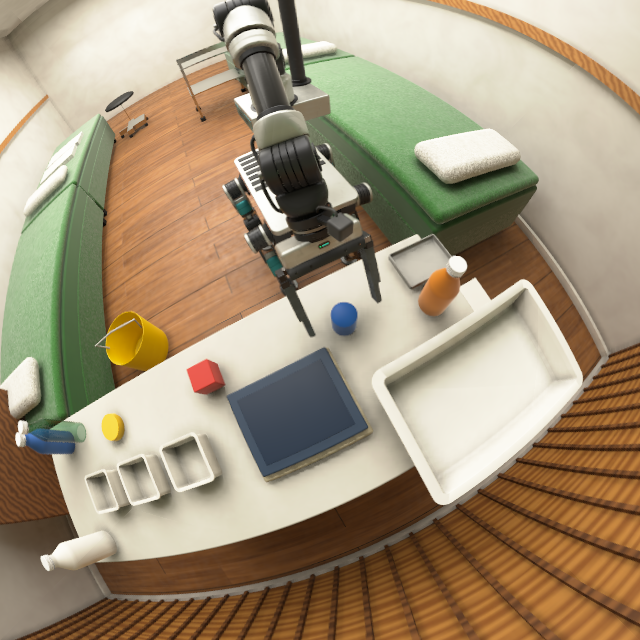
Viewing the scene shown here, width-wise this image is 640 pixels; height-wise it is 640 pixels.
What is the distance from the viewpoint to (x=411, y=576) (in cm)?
67.4

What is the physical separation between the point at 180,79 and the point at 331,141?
4.48 metres

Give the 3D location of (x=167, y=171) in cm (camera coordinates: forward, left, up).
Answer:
(207.3, 142.6, 138.9)

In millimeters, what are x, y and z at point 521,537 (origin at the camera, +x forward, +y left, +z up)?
(537, -661, -713)

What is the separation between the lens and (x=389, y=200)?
1.24 metres

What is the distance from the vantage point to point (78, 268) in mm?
1349

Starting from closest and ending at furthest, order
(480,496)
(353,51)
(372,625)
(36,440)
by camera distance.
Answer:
(36,440), (372,625), (480,496), (353,51)

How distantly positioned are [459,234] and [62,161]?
139.51 inches

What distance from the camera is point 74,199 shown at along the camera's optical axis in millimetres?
1463

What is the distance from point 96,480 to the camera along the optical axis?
17.47 inches

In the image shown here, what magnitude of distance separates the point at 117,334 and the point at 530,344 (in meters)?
1.84

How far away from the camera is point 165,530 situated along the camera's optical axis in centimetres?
41.8

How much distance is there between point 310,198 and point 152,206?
225.8 cm

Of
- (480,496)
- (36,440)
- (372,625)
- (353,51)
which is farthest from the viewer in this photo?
(353,51)

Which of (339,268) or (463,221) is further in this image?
(339,268)

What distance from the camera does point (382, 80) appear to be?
1.43m

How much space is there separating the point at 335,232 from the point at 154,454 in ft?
1.85

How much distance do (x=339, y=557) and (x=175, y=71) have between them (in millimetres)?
6547

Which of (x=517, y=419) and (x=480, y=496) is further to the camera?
(x=480, y=496)

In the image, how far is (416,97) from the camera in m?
1.32

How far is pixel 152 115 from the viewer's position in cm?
270.2

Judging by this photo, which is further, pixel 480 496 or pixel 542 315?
pixel 480 496

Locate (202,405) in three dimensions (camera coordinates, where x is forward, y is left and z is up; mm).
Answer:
(510, 238, -173)
